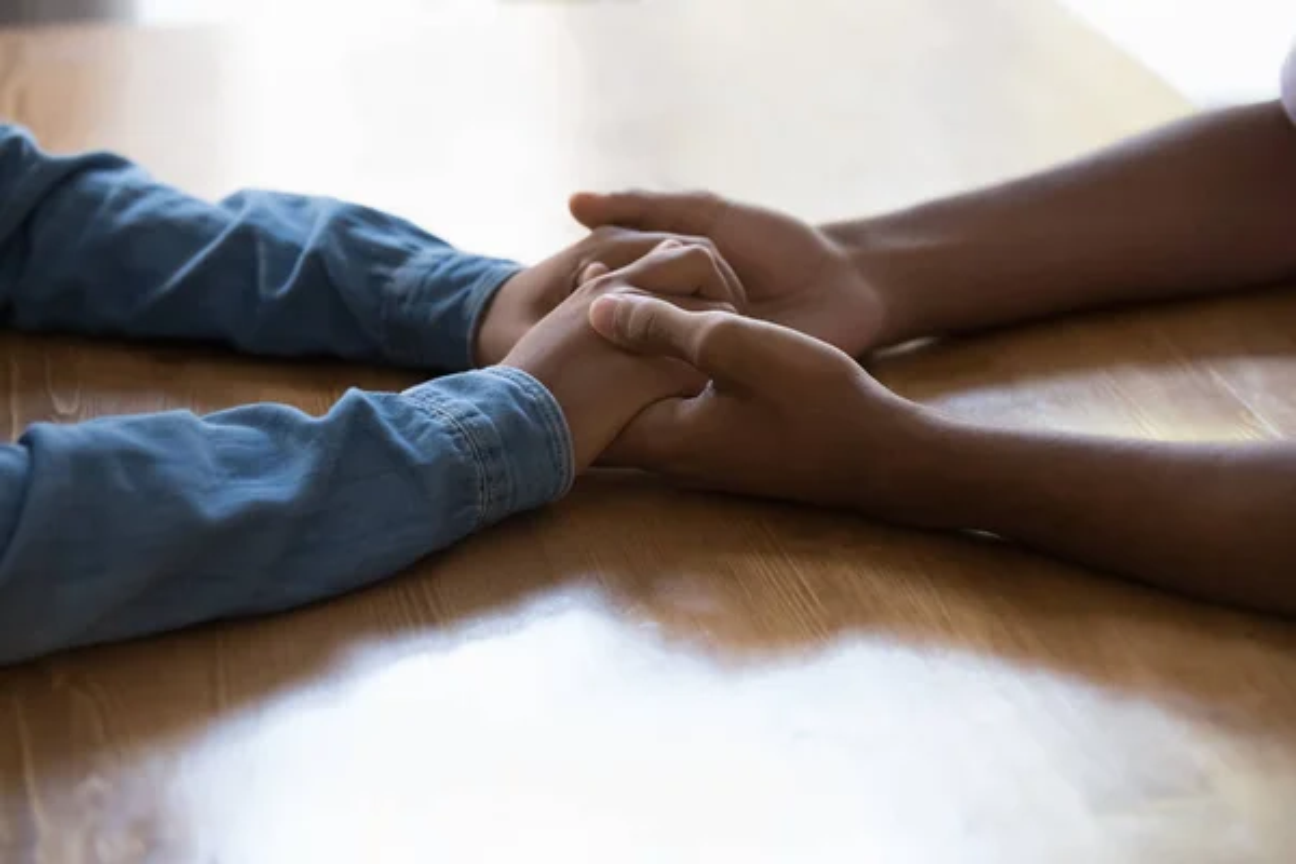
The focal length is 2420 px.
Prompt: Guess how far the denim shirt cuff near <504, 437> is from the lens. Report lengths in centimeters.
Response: 120.8

